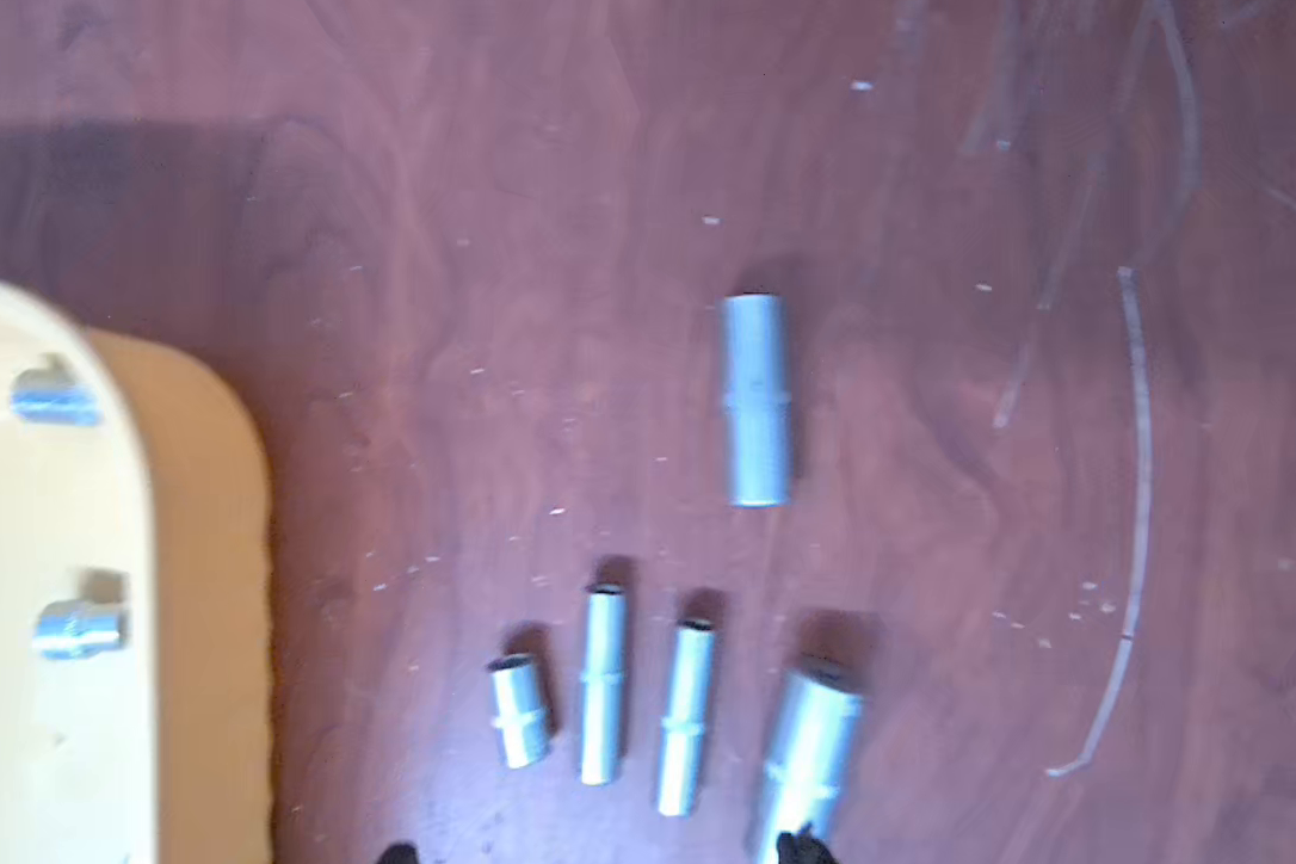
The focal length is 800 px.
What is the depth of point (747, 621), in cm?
20.6
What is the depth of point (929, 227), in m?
0.19
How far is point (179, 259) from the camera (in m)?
0.23
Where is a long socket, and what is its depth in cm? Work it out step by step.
Location: (604, 604)
Endpoints: (596, 785), (606, 583)
Span in pixels = √((606 - 596)² + (785 - 583)²) = 202 px
Actual span ≈ 5.0 cm
Distance = focal length · actual span / span in pixels = 800 · 5.0 / 202 = 19.8 cm
